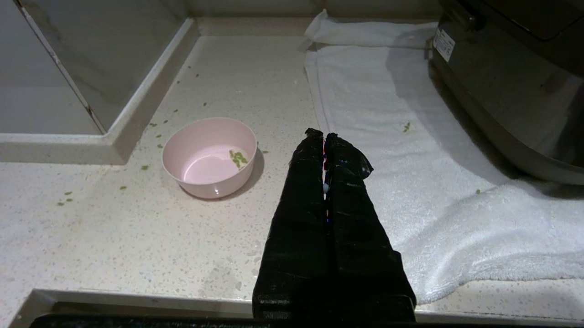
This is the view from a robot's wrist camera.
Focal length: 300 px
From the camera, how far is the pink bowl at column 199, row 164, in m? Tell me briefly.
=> The depth of the pink bowl at column 199, row 164 is 0.410 m.
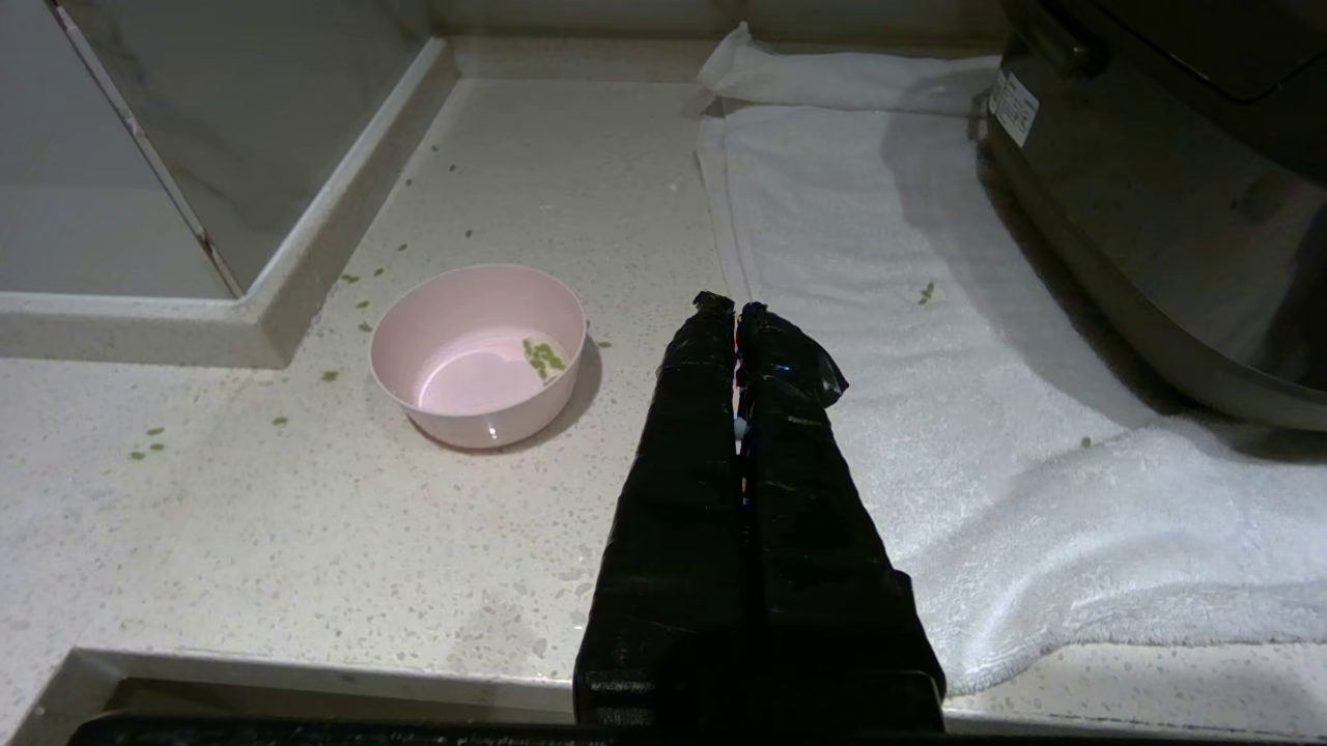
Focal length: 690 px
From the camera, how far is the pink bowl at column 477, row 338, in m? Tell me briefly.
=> The depth of the pink bowl at column 477, row 338 is 0.422 m.
